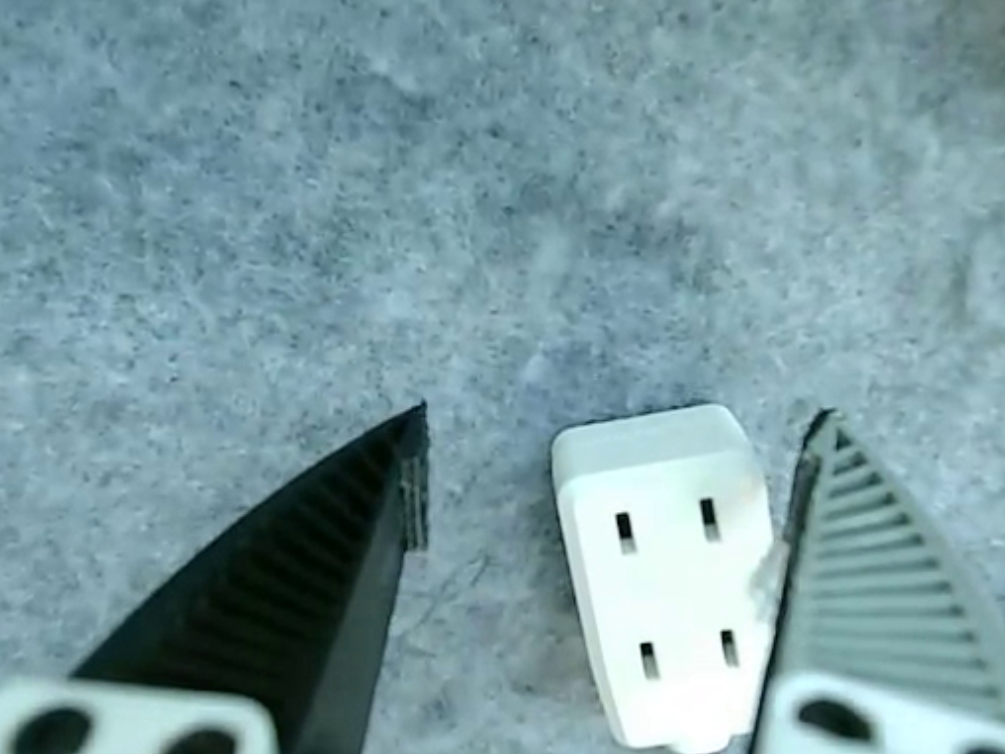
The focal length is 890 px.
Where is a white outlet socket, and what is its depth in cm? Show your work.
Location: (665, 568)
Endpoints: (648, 415), (719, 749)
Size in pixels = √((719 - 648)² + (749 - 415)²) = 341 px
Real size ≈ 5.3 cm
Distance = focal length · real size / size in pixels = 890 · 5.3 / 341 = 13.8 cm
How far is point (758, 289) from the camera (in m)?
0.136
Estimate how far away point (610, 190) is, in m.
0.130
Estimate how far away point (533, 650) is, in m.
0.154
